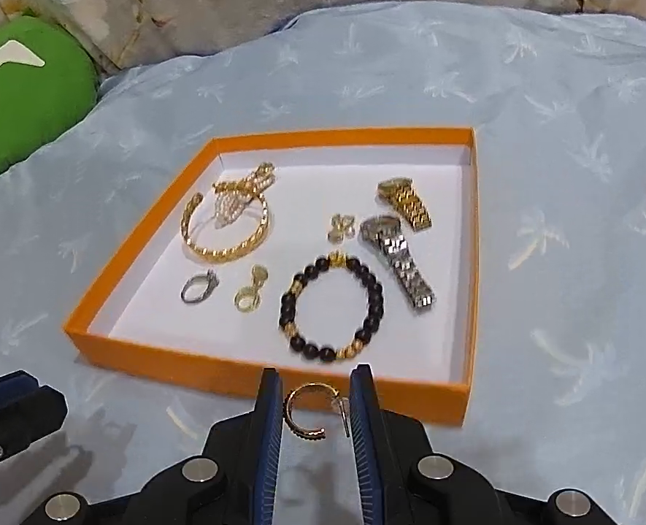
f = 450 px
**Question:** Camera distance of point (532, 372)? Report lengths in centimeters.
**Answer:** Around 18.6 cm.

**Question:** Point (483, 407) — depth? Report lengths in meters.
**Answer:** Roughly 0.179 m.

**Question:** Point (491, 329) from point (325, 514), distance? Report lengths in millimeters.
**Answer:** ~117 mm

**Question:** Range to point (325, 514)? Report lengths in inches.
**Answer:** Close to 6.2 in.

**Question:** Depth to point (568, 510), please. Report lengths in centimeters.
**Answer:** Roughly 6.2 cm from the viewpoint.

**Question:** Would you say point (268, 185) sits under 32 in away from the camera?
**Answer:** yes

